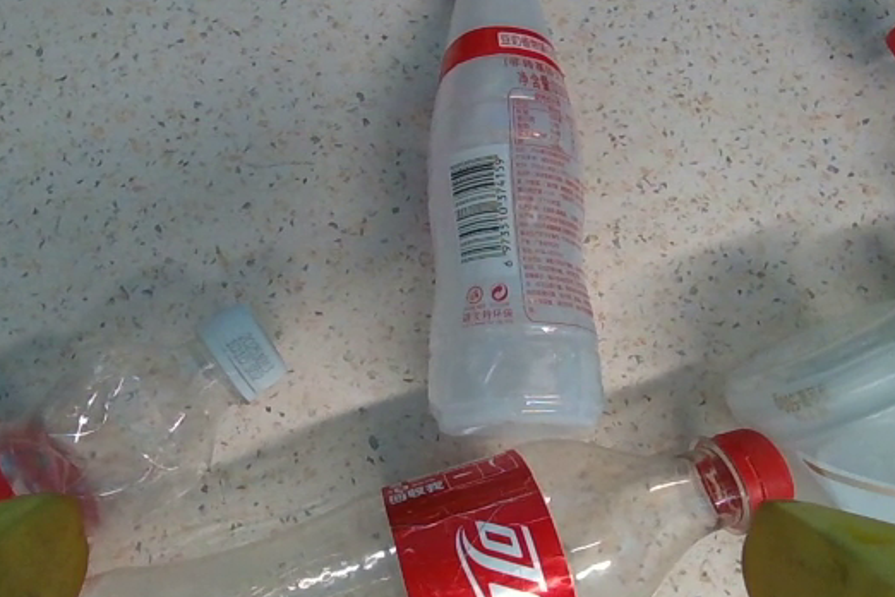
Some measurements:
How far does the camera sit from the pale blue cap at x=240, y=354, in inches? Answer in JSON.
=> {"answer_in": 8.4}
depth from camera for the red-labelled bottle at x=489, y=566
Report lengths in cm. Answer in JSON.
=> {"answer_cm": 18.2}
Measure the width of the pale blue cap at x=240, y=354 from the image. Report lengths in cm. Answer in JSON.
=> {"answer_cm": 1.7}
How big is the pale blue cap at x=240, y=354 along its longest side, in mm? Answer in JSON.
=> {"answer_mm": 29}
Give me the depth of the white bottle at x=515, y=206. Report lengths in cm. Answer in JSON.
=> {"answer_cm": 21.1}
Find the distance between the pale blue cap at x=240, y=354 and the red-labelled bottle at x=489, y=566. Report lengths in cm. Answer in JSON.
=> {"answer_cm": 9.9}
